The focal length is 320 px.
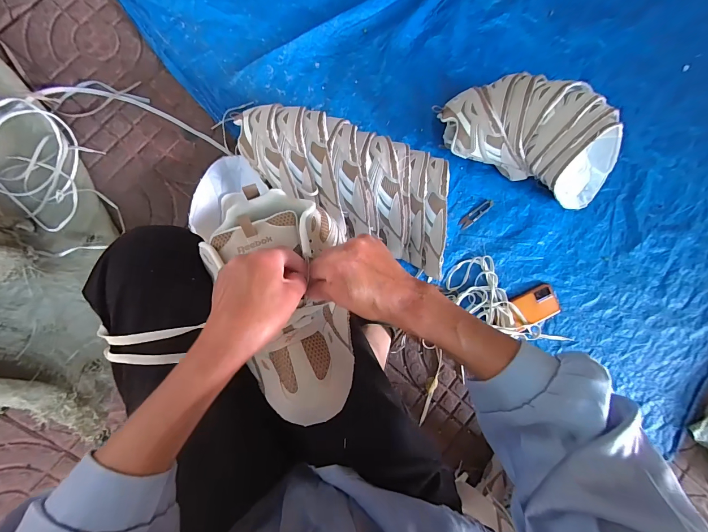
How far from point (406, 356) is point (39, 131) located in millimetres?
853

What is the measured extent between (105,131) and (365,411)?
0.74 meters

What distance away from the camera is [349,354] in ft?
1.14

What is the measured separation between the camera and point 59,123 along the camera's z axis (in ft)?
2.03

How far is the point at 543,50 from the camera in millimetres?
818

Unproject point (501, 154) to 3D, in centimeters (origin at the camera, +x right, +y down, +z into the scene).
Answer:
(30.4, -23.1, 66.4)

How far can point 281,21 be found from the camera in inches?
28.62

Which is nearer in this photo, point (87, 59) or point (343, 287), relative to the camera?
point (343, 287)

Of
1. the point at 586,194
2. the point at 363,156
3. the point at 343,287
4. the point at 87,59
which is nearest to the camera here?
the point at 343,287

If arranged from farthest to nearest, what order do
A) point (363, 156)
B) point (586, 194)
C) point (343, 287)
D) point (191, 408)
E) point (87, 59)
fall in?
point (586, 194) > point (87, 59) > point (363, 156) > point (343, 287) > point (191, 408)

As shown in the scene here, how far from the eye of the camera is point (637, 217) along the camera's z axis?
2.612 feet

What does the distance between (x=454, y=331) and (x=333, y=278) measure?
4.39 inches

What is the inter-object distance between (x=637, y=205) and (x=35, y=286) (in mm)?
1313

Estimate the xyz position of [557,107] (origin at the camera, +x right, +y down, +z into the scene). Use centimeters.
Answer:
(38.2, -29.7, 60.3)

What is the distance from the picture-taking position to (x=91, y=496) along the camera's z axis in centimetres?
18.5

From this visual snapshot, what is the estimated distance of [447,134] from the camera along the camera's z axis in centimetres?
74.0

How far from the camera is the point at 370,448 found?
1.178ft

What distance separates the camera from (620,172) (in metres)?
0.81

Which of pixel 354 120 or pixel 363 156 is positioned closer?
pixel 363 156

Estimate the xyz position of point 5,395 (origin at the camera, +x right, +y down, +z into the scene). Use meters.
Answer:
(-0.546, 0.203, 0.504)

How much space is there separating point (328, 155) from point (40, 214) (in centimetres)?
55.8

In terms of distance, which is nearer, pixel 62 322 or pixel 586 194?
pixel 62 322

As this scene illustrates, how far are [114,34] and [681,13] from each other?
1.40 metres
